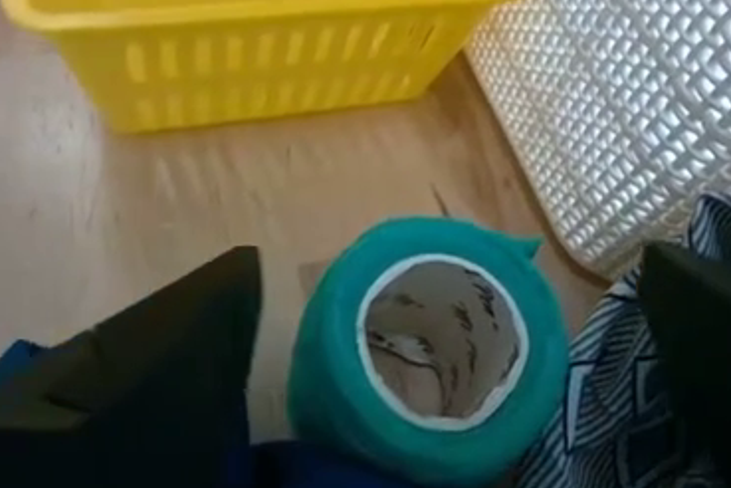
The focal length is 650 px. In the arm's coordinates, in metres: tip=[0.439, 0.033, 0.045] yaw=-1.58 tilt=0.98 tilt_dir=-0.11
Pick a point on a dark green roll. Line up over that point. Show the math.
Dark green roll: at (430, 352)
Where the gripper would land: (453, 310)
Offset right in the picture: about 0.003 m
Offset up in the picture: about 0.005 m (measured parallel to the ground, though from here the point appears below the landing spot)
Picture right, in the arm's axes = (cos(yaw), sin(yaw)) = (cos(-1.58), sin(-1.58)) = (-0.009, -1.000)
Picture up, in the arm's axes = (-sin(yaw), cos(yaw)) = (1.000, -0.009)
Move = offset right * picture right + offset up * picture up = 0.003 * (-0.009, -1.000) + 0.005 * (1.000, -0.009) = (0.005, -0.003) m
Goal = tip + move = (0.439, 0.033) + (0.005, -0.003) = (0.444, 0.030) m
Distance to move = sqrt(0.005^2 + (-0.003)^2) = 0.006 m
Lined up before moving (within 0.02 m)? 0.006 < 0.02, so yes
